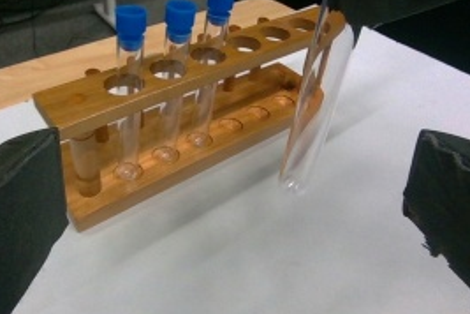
Input: would the blue cap at column 129, row 13 be more than 3 cm across
Write 1 for yes and 0 for no.
Output: 0
Input: How long is the blue cap at column 129, row 13 at its longest point?
Output: about 2.2 cm
Input: Please tell me the depth of the blue cap at column 129, row 13 as seen from the camera.
Output: about 19.4 cm
